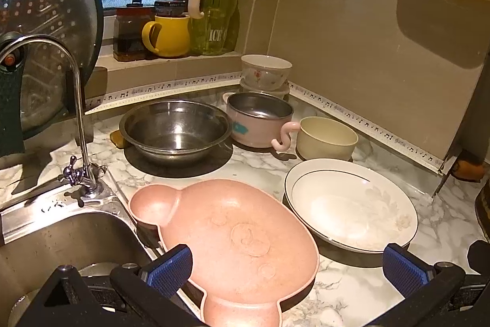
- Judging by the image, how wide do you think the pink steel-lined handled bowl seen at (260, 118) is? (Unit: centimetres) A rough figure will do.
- About 13 cm, judging by the image.
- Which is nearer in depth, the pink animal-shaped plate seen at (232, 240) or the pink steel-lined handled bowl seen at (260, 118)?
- Going with the pink animal-shaped plate.
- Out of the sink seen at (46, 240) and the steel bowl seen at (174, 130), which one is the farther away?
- Farther: the steel bowl
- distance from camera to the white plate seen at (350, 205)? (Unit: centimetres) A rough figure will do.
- 45 cm.
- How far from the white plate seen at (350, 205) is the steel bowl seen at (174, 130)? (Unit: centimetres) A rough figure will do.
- I get 35 cm.
